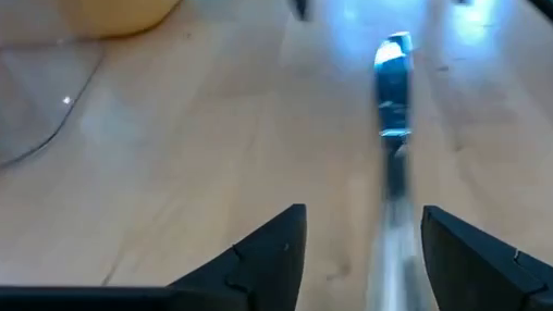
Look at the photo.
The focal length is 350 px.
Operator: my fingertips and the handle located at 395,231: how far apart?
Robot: 30 mm
